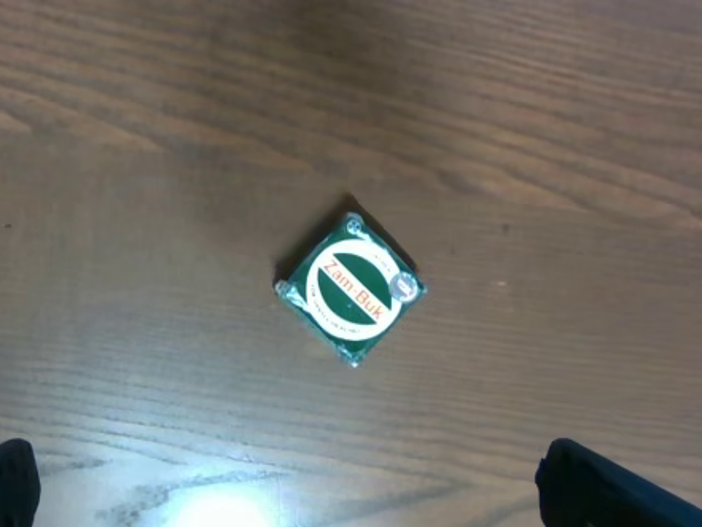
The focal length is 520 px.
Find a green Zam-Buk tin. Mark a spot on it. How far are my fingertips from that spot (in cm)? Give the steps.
Where the fingertips would meet: at (281, 470), depth ≈ 9.5 cm
Green Zam-Buk tin: at (354, 287), depth ≈ 29.0 cm
Forward = object depth − fingertip depth = 29.0 − 9.5 = 19.5 cm
Right of the fingertips ≈ 3.8 cm
Down from the fingertips ≈ -3.4 cm
Straight-line distance = √(forward² + right² + down²) = √(19.5² + 3.8² + (-3.4)²) = 20.2 cm
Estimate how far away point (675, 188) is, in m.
0.341
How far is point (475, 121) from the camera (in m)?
0.324
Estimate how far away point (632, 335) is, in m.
0.338
